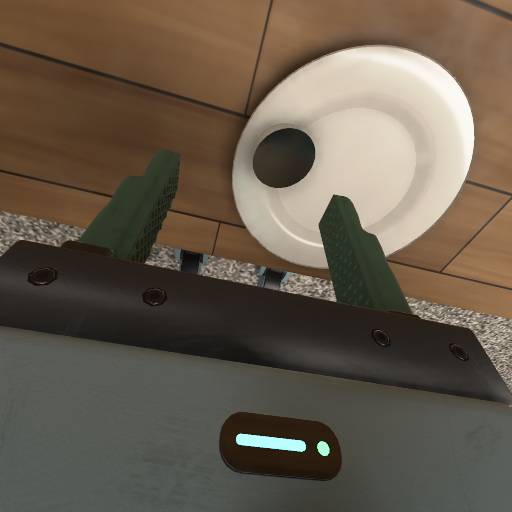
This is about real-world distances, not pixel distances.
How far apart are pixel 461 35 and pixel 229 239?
207 mm

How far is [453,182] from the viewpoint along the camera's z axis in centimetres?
21.7

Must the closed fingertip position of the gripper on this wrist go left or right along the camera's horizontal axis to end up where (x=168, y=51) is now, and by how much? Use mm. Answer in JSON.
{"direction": "left", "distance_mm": 52}

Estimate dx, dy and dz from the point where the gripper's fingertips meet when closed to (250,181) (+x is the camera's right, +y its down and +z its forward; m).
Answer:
(-0.004, -0.023, 0.070)

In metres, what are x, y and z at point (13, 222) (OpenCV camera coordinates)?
(-1.072, -0.148, 1.312)

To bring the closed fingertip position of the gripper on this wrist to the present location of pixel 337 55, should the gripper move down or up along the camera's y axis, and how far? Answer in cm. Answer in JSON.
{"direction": "up", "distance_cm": 8.1}

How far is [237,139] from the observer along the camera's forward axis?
212 mm

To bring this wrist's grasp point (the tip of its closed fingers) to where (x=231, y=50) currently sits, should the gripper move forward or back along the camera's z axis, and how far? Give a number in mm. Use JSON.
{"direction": "forward", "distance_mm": 28}

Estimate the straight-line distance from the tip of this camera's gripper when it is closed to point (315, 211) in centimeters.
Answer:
10.7

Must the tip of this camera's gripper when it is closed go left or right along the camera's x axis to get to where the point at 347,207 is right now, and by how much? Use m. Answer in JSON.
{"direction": "right", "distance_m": 0.044}

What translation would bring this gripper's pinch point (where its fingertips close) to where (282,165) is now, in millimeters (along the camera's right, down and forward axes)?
(19, -30, 56)

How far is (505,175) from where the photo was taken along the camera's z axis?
0.226 meters

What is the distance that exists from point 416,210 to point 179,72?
197mm

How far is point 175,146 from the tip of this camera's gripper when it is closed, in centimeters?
10.0

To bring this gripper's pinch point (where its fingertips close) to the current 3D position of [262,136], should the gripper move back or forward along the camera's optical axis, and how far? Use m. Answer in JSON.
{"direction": "forward", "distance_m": 0.042}

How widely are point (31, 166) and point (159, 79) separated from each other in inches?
4.97

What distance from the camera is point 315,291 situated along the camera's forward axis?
1574mm

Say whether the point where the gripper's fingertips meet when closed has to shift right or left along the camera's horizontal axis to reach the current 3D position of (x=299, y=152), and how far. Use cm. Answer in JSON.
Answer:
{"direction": "right", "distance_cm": 3.0}

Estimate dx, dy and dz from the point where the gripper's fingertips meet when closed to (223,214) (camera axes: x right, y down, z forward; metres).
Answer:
(-0.027, -0.003, 0.105)

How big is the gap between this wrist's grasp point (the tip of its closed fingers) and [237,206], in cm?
8.5
